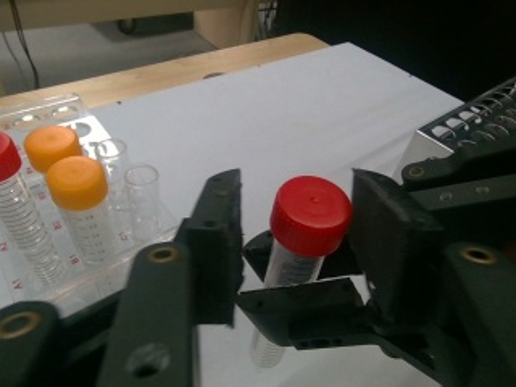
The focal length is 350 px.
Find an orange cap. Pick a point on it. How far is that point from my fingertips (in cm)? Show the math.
Where the fingertips would meet: at (292, 199), depth ≈ 11.2 cm
Orange cap: at (76, 181), depth ≈ 13.1 cm
Forward = object depth - fingertip depth = 13.1 - 11.2 = 1.9 cm
Right of the fingertips ≈ -7.9 cm
Down from the fingertips ≈ -0.7 cm
Total distance = √(forward² + right² + down²) = √(1.9² + (-7.9)² + (-0.7)²) = 8.2 cm
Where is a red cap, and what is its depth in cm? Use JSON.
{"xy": [312, 207], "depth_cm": 8.4}
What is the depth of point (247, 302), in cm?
11.5
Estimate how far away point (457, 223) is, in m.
0.110
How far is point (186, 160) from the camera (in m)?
0.330
